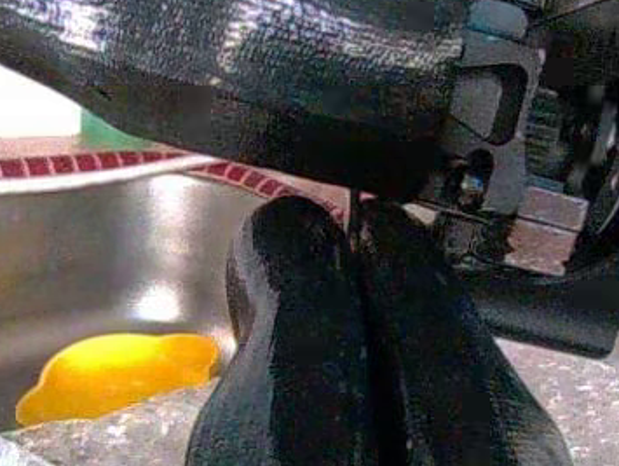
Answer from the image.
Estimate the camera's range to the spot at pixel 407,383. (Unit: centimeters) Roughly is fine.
about 6 cm
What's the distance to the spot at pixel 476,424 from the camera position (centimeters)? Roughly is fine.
about 6 cm
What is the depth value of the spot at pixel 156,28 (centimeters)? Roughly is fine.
about 8 cm
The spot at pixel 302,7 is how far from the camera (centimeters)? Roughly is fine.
about 8 cm
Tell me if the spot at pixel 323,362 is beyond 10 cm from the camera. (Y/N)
N
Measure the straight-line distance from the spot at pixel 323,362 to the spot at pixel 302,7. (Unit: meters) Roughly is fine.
about 0.04 m
